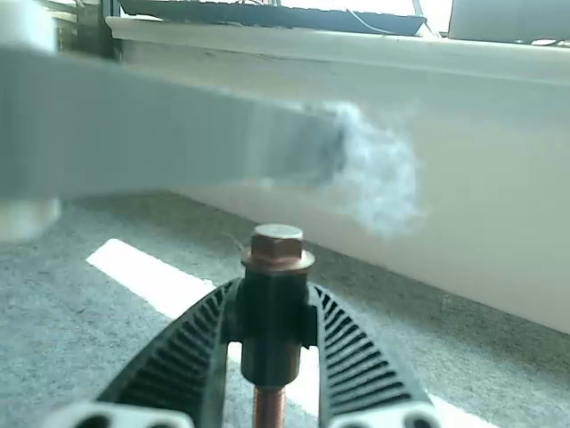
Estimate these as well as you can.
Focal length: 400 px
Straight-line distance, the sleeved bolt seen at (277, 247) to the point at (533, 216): 38.1 centimetres.
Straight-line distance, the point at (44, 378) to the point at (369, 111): 40.3 centimetres.
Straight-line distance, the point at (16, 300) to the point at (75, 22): 48.8 centimetres.
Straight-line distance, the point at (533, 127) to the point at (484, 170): 6.0 centimetres.
